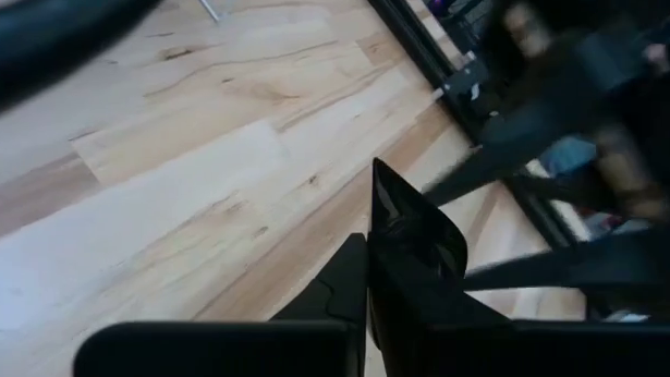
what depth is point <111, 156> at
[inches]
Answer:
It's roughly 9.5 in from the lens.
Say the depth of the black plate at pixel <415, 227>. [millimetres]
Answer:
It's 122 mm away.
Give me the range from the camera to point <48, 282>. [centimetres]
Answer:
Around 19.6 cm.
